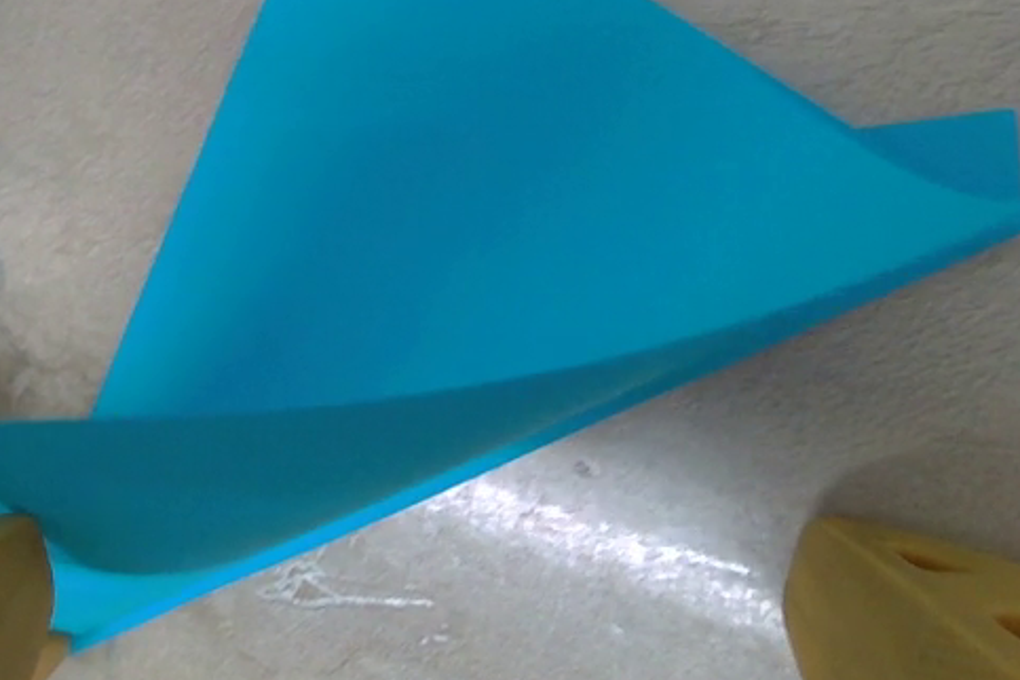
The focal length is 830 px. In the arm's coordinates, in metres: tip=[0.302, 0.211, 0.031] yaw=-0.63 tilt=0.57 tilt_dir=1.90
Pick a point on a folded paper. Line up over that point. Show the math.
Folded paper: pixel (524, 284)
Spot straight below the gripper: (490, 488)
Offset right in the image ~ 0.007 m
Offset up in the image ~ 0.028 m
Image right, in the arm's axes = (cos(yaw), sin(yaw)) = (cos(-0.63), sin(-0.63)) = (0.808, -0.589)
Image up, in the arm's axes = (-sin(yaw), cos(yaw)) = (0.589, 0.808)
Move = offset right * image right + offset up * image up = 0.007 * (0.808, -0.589) + 0.028 * (0.589, 0.808) = (0.022, 0.019) m
Target = tip + move = (0.302, 0.211) + (0.022, 0.019) = (0.324, 0.230) m
Distance to move = sqrt(0.022**2 + 0.019**2) = 0.029 m
Lined up already (within 0.02 m)? 0.029 >= 0.02, so no
